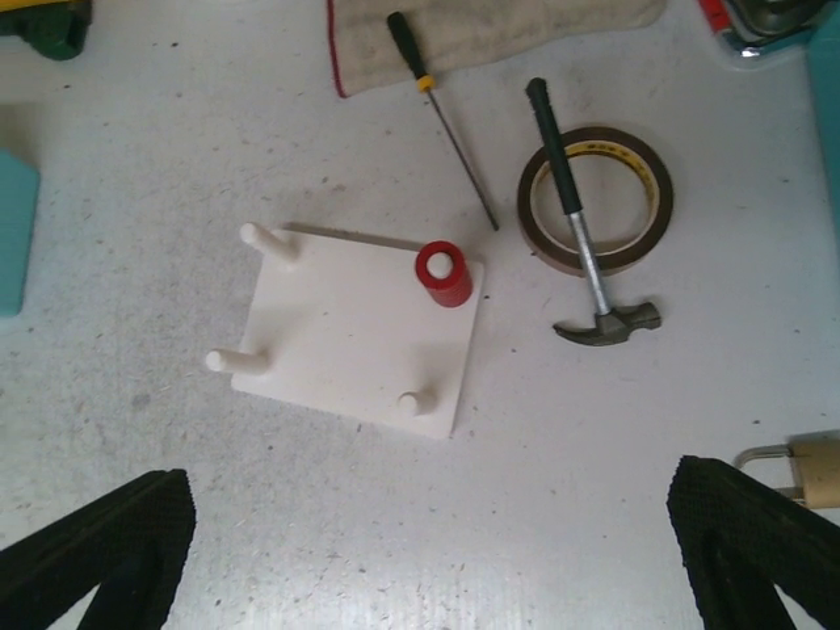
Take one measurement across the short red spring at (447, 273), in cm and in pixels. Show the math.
Physical size ≈ 2.8 cm
Edge pixels: (420, 281), (467, 268)
Apparent size = √((467 - 420)² + (281 - 268)²) = 49 px
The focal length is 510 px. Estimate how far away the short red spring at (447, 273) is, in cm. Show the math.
Depth = focal length · physical size / apparent size = 510 · 2.8 / 49 = 29.1 cm
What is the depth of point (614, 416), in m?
0.326
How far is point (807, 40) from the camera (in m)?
0.340
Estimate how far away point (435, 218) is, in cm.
36.9
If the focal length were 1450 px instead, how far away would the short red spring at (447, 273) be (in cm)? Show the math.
Depth = focal length · physical size / apparent size = 1450 · 2.8 / 49 = 82.9 cm
